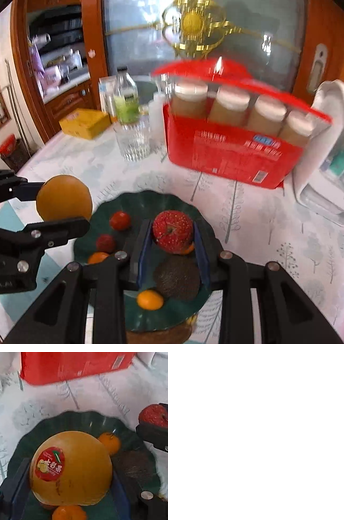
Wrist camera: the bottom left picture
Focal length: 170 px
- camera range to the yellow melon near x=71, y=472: 0.09m.
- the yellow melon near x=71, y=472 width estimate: 0.05m.
